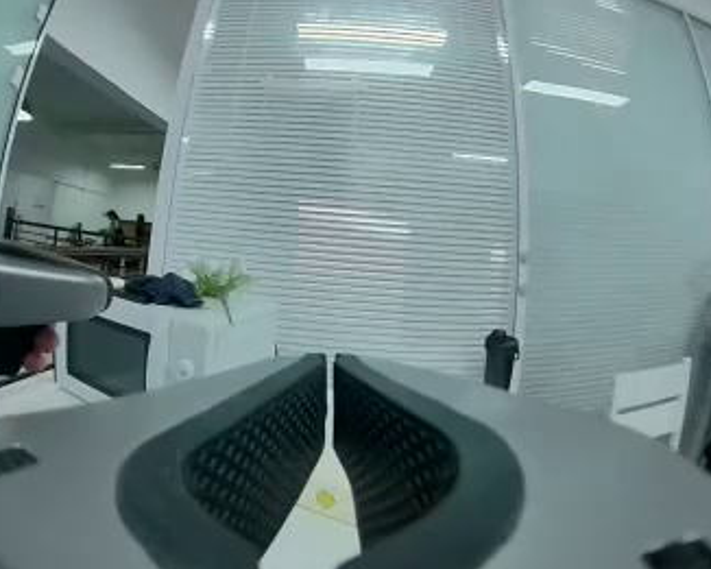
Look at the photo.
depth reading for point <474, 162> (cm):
92.0
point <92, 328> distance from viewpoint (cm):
57.1
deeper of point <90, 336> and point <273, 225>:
point <273, 225>
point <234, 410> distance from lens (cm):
7.4
